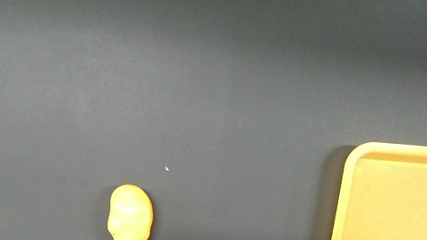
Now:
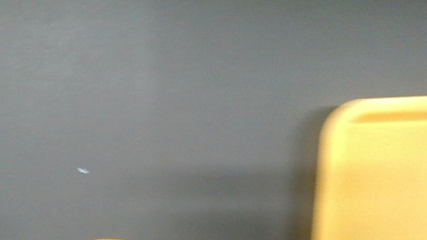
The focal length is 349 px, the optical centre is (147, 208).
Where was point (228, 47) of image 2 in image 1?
[282, 96]
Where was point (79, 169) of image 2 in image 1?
[165, 167]
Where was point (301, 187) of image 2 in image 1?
[323, 200]
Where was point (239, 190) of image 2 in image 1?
[278, 197]
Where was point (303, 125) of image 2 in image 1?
[328, 156]
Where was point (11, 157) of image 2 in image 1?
[117, 152]
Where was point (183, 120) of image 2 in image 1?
[244, 142]
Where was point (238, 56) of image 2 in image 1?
[288, 103]
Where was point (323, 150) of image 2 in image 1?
[341, 175]
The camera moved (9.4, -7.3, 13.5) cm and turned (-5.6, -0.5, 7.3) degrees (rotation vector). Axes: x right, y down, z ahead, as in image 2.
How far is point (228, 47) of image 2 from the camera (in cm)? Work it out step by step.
In image 1: (282, 96)
Lens distortion: small
With the camera's turn undone = (282, 96) rotated by (5.6, 0.5, -7.3) degrees = (273, 39)
Disparity in x = 273 - 228 = 45 px
Pixels from centre = 273 - 147 = 126 px
Depth = (focal length × move right - pixels from centre × move ahead) / disparity = (349 × 9.4 - 126 × 13.5) / 45 = (3280.6 - 1701) / 45 = 1579.6 / 45 = 35.1 cm
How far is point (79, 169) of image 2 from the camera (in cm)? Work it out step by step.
In image 1: (165, 167)
Lens distortion: small
With the camera's turn undone = (165, 167) rotated by (5.6, 0.5, -7.3) degrees = (161, 130)
Disparity in x = 161 - 79 = 82 px
Pixels from centre = 161 - 147 = 14 px
Depth = (focal length × move right - pixels from centre × move ahead) / disparity = (349 × 9.4 - 14 × 13.5) / 82 = (3280.6 - 189) / 82 = 3091.6 / 82 = 37.7 cm
